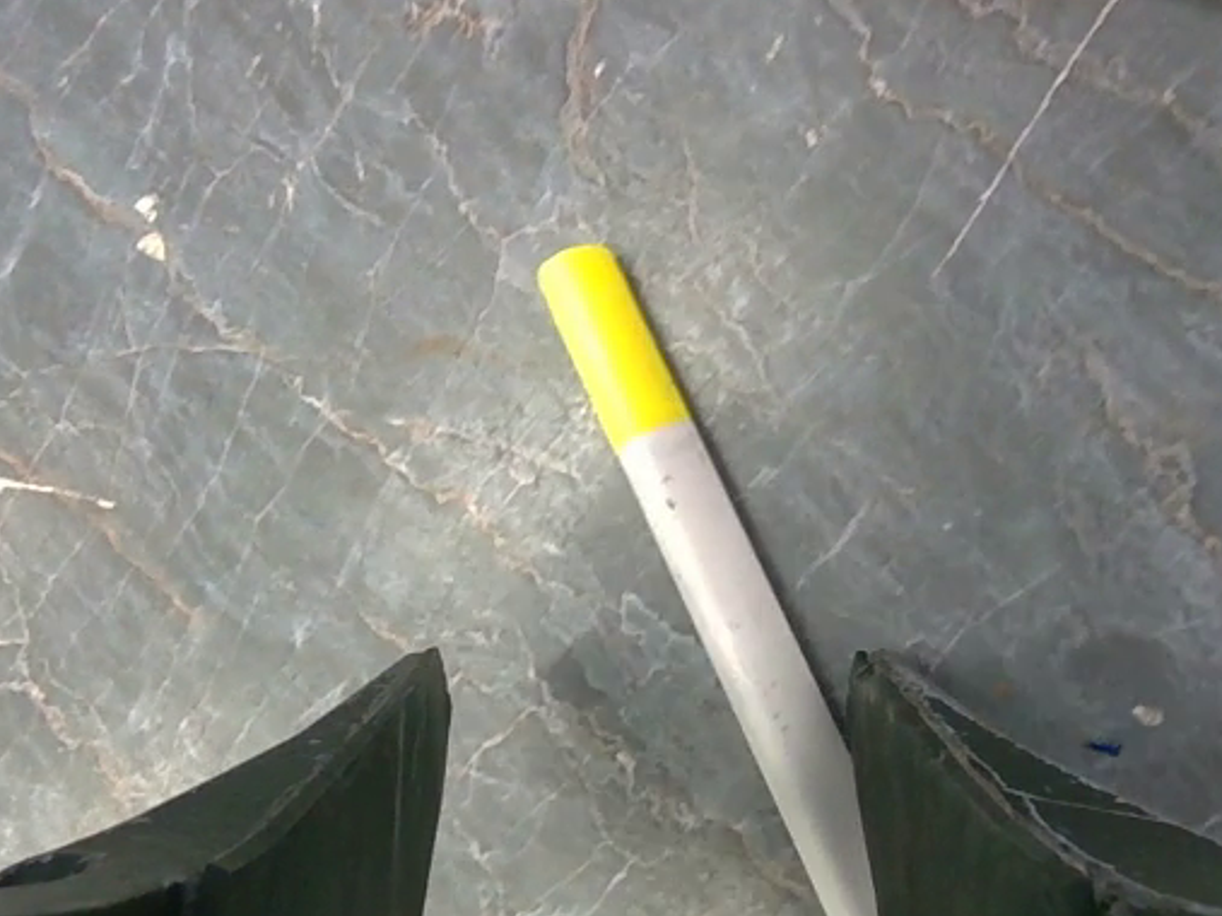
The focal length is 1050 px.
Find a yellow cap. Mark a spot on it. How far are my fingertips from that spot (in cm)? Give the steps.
Where the fingertips would meet: at (648, 673), depth ≈ 15.0 cm
Yellow cap: at (598, 316), depth ≈ 15.7 cm
Forward = object depth - fingertip depth = 15.7 - 15.0 = 0.7 cm
Right of the fingertips ≈ -0.8 cm
Down from the fingertips ≈ -5.3 cm
Distance = √(forward² + right² + down²) = √(0.7² + (-0.8)² + (-5.3)²) = 5.4 cm
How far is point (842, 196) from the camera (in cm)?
15.1
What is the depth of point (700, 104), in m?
0.157
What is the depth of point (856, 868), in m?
0.156
